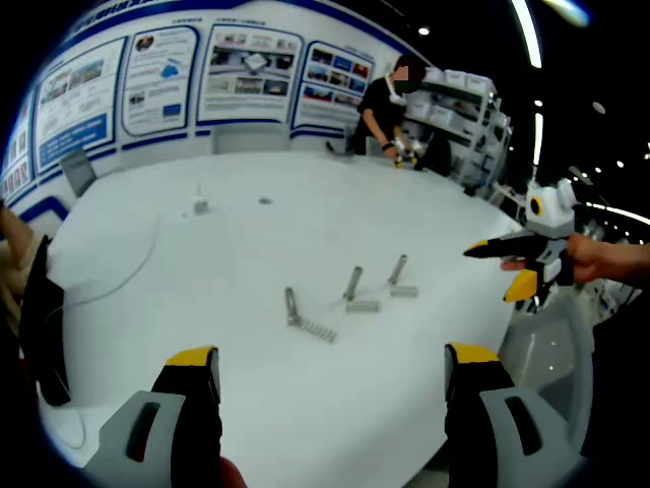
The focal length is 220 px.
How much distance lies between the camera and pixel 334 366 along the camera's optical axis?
226 millimetres

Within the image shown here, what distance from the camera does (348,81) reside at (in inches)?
78.36

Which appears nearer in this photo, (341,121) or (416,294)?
(416,294)

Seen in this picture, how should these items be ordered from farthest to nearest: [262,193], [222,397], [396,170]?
[396,170], [262,193], [222,397]

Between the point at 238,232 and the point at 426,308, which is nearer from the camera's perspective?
the point at 426,308

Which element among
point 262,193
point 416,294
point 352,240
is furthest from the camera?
point 262,193

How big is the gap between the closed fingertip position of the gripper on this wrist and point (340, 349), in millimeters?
148

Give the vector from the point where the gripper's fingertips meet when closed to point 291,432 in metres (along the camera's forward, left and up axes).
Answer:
(0.037, 0.039, -0.123)

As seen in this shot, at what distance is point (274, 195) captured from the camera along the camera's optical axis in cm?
56.7

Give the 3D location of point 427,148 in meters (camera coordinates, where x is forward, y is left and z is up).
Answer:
(2.092, -1.127, 1.140)

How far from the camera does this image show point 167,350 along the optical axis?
183 millimetres

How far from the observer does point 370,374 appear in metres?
0.223

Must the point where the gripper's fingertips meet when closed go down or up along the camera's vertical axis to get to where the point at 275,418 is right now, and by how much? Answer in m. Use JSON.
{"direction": "down", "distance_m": 0.112}

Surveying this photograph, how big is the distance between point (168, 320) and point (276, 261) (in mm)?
202

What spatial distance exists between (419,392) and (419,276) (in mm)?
242

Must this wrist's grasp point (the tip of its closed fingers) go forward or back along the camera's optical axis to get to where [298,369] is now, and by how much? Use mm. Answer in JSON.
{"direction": "forward", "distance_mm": 99}

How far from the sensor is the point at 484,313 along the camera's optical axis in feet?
1.104

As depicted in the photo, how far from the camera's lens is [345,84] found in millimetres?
2004

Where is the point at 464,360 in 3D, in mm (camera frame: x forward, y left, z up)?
(74, -62, -50)

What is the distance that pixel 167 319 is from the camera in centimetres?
21.5

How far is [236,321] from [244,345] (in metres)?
0.036

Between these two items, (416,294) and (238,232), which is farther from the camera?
(238,232)

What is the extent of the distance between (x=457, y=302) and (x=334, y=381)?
28.5 centimetres

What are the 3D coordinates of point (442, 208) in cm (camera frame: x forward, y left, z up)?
(79.9, -47.4, 16.6)

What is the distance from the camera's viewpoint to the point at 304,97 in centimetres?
187.7

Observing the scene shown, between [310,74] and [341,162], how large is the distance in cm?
156.6

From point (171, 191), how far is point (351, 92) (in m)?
2.480
